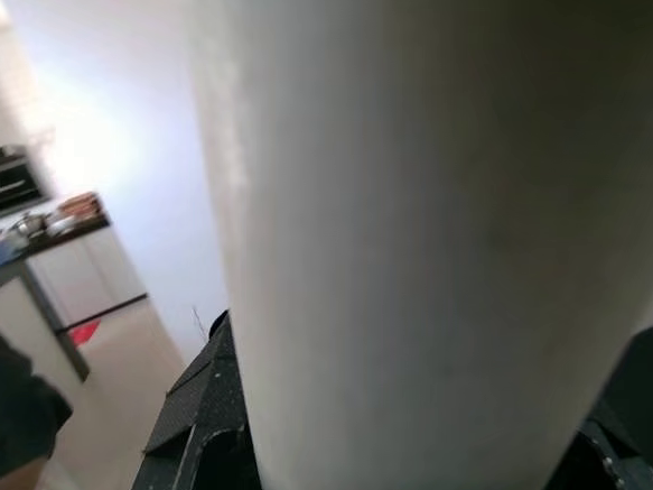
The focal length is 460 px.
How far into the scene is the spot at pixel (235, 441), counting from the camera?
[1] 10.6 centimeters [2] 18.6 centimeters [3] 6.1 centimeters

[3]

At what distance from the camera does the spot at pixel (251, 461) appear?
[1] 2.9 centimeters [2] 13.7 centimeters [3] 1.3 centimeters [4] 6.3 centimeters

[4]

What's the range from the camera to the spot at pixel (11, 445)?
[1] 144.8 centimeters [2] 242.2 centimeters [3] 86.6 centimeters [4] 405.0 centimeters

[3]

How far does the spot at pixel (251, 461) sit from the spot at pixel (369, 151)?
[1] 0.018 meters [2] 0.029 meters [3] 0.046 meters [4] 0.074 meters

[3]

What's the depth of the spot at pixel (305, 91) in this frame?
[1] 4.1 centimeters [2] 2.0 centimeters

[1]

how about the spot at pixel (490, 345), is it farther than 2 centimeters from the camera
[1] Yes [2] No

[1]

